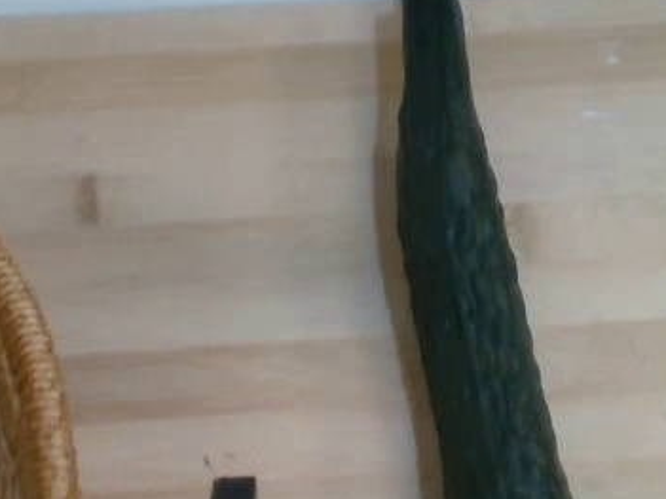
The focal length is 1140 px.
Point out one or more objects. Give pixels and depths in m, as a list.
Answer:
- cucumber [484, 329]: 0.356 m

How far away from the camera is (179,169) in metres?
0.416

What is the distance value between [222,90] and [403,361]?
125 mm

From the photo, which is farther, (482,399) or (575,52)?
(575,52)

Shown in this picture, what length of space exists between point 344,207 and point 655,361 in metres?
0.119

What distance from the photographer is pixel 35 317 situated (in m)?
0.307

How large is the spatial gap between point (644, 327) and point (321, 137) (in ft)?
0.434

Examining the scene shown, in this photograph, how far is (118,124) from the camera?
1.390ft

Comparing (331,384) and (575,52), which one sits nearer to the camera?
(331,384)

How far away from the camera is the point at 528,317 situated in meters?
0.395

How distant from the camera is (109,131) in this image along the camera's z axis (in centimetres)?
42.2

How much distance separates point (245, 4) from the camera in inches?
17.70

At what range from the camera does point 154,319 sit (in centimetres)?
39.0

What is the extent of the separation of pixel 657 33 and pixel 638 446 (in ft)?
0.541

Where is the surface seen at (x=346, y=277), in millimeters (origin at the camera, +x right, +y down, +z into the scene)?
(5, 10, 399)

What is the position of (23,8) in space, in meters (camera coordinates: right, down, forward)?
(-0.123, -0.096, 0.460)

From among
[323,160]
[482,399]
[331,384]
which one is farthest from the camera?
[323,160]

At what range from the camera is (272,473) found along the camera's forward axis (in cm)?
36.9
